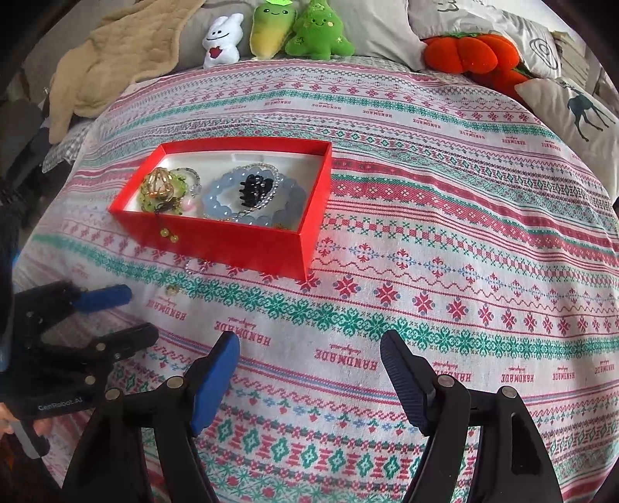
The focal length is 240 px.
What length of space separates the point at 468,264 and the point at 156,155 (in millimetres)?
309

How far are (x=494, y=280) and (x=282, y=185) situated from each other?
19.1 cm

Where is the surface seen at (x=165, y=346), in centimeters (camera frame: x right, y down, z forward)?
(-11.0, 5.6, 15.0)

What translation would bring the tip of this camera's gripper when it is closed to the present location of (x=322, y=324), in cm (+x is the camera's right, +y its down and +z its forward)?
(0.7, -0.2, 2.6)

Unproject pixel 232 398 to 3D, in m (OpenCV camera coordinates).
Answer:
(-0.050, 0.081, 0.132)

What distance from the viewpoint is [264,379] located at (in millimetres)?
139

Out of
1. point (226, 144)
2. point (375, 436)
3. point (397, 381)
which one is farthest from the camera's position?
point (226, 144)

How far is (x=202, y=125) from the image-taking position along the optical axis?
0.256 meters

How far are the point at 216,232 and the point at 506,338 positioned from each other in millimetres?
227

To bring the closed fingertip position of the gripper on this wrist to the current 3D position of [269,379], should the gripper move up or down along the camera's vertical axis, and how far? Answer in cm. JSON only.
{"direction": "down", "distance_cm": 3.1}

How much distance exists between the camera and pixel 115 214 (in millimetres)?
151

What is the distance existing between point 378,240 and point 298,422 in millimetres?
144

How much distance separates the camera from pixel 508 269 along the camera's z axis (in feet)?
0.536

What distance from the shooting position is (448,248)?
6.74 inches

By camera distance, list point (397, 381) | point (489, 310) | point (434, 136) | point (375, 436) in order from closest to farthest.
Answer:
point (397, 381), point (375, 436), point (489, 310), point (434, 136)

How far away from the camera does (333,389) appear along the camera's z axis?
0.135 metres

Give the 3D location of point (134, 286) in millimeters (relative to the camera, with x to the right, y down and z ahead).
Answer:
(-160, 13, 174)

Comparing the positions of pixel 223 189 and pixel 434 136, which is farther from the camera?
pixel 434 136

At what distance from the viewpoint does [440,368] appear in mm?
135

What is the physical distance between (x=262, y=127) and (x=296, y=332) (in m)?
0.231

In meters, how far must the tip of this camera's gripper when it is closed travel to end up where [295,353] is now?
0.026

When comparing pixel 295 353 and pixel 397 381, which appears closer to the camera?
pixel 397 381

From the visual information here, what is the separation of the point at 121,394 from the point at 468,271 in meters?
0.228

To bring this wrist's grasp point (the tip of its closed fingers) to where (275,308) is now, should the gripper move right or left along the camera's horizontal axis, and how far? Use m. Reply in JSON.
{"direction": "left", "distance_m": 0.025}

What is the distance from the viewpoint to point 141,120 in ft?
1.068

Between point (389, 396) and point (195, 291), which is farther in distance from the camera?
point (195, 291)

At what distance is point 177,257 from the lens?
0.189 m
